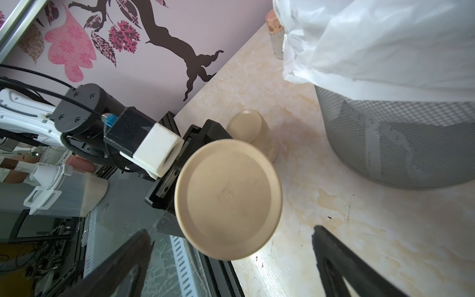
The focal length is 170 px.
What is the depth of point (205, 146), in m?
0.135
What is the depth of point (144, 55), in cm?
57.7
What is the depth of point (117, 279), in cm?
7.0
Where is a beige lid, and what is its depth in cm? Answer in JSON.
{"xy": [228, 191], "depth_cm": 12.7}
